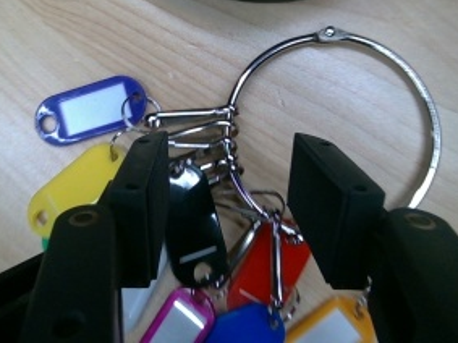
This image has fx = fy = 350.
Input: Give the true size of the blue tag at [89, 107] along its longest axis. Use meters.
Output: Best guess, 0.047 m.
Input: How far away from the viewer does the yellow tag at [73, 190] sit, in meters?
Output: That's 0.140 m.
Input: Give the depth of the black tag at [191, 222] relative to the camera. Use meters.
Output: About 0.126 m.
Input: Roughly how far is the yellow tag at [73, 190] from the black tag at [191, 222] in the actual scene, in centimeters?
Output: 5.0 cm or so.
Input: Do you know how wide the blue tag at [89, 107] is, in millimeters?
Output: Something like 20 mm.
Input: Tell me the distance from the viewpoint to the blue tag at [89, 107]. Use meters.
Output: Approximately 0.142 m.
